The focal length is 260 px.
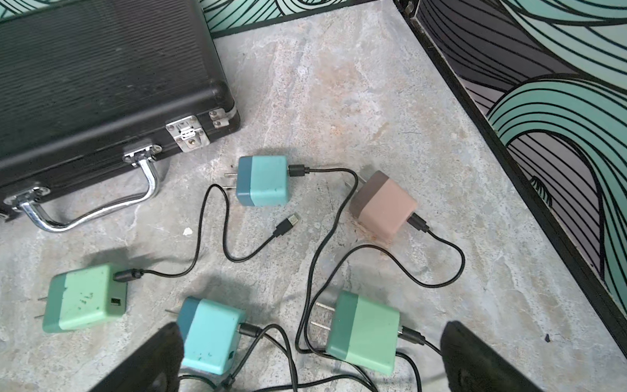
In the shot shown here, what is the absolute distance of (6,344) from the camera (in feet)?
0.687

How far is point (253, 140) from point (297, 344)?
0.194m

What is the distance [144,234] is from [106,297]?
6.1 cm

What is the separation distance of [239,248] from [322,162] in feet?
0.384

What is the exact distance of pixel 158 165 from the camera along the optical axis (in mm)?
276

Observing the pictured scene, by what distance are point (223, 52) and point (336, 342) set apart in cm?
34.7

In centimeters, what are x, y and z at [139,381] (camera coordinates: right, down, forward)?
(-5.0, 5.0, 7.5)

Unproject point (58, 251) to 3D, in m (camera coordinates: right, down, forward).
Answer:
(-0.240, 0.049, 0.240)

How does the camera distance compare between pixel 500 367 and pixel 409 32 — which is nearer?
pixel 500 367

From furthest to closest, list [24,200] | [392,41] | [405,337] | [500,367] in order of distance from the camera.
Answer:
1. [392,41]
2. [24,200]
3. [405,337]
4. [500,367]

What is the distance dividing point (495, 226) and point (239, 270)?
24.0cm

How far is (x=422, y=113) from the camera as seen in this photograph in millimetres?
301

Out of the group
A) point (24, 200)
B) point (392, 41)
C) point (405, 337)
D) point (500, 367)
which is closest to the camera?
point (500, 367)

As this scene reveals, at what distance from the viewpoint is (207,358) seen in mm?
184

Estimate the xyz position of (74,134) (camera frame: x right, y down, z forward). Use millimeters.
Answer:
(-205, -49, 216)

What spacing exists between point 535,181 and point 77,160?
0.464m

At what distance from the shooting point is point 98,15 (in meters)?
0.278

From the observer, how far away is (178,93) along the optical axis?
232 mm

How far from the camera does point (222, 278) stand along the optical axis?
231 millimetres

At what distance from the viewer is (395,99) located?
30.9 centimetres

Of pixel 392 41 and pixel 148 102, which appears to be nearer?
pixel 148 102

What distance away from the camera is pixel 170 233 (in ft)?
0.810

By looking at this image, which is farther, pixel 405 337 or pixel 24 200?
pixel 24 200
